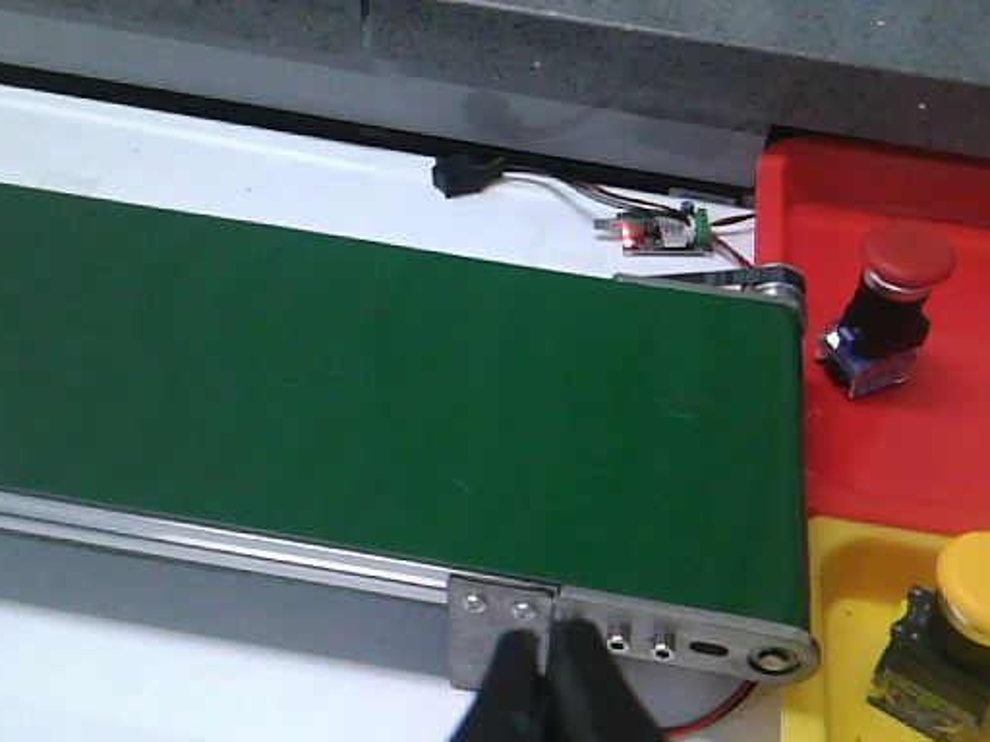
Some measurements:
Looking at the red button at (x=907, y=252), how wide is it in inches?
About 1.4 inches.
